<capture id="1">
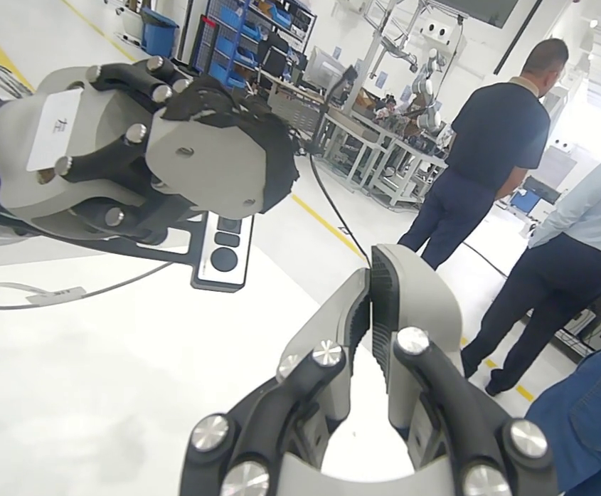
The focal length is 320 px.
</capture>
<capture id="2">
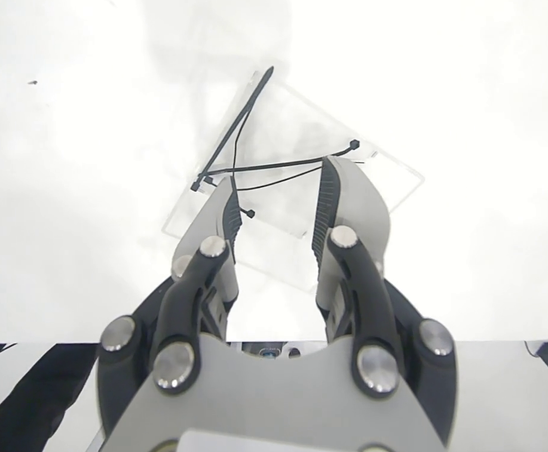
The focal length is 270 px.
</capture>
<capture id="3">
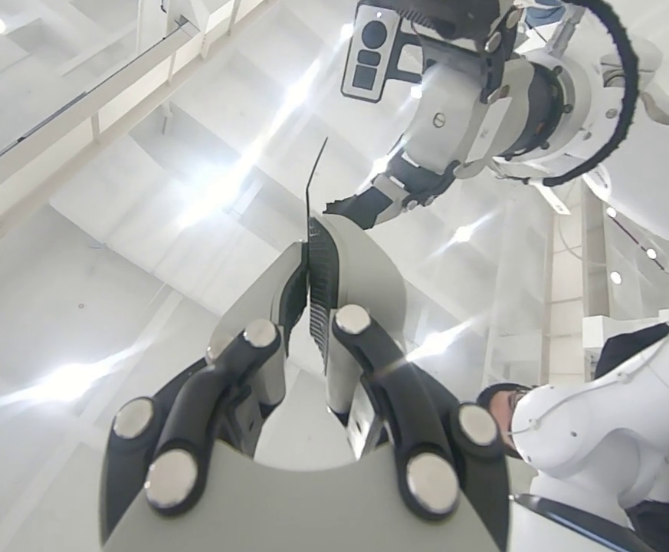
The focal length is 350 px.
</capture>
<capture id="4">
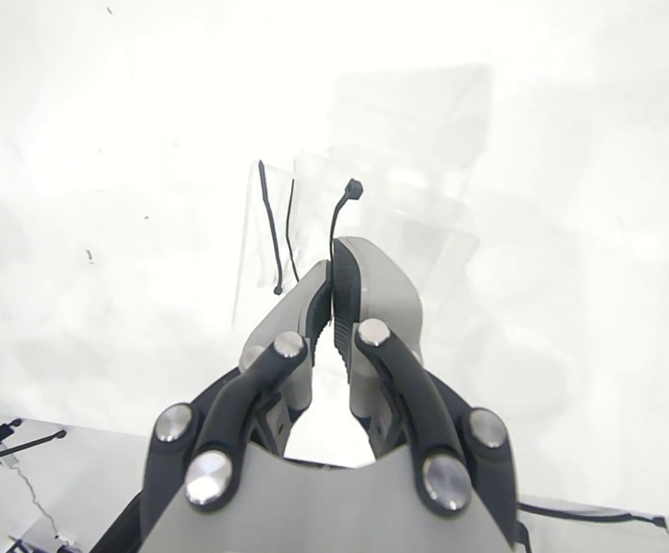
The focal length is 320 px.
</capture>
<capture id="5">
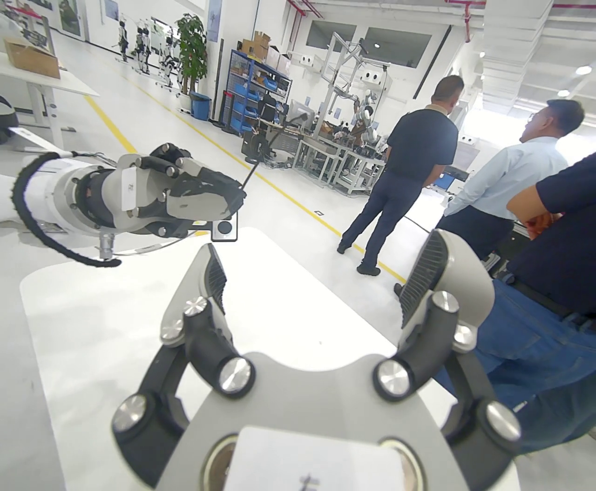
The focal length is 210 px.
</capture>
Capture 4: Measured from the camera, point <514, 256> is 0.15 m away.
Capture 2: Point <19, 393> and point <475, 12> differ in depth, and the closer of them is point <475, 12>.
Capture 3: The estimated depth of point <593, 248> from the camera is 6.14 m.
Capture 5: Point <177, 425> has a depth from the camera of 0.06 m.
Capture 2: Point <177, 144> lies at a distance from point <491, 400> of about 2.65 m.
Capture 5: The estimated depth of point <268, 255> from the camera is 0.77 m.
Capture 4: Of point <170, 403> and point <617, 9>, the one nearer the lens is point <617, 9>.
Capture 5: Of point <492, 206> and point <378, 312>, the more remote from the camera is point <378, 312>.
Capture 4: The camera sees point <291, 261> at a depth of 0.19 m.
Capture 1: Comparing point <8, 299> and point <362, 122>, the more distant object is point <362, 122>.
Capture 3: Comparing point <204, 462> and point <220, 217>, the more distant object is point <220, 217>.
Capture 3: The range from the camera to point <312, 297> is 0.12 m.
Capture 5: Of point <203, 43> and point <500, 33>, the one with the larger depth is point <203, 43>.
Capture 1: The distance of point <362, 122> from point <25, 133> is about 4.44 m.
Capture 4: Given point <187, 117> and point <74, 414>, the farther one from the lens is point <74, 414>.
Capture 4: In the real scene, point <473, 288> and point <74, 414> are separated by 0.46 m, point to point.
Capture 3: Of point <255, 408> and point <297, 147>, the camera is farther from point <297, 147>.
